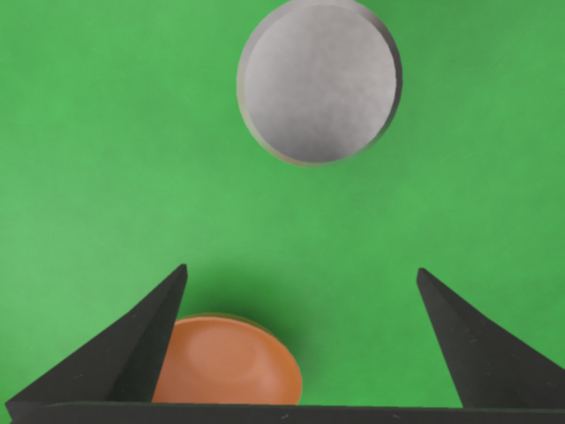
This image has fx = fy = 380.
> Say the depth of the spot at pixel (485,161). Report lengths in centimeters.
29
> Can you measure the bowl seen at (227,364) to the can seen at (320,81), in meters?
0.31
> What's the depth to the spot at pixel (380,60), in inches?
6
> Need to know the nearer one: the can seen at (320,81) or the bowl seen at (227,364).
can
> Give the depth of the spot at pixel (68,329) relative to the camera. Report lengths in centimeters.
37
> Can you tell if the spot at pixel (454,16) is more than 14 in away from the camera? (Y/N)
N.
